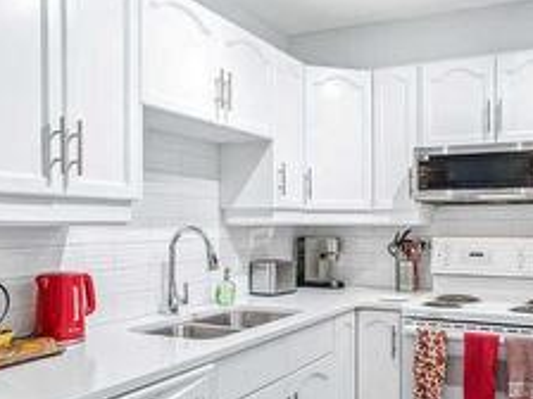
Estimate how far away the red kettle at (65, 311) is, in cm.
190.5
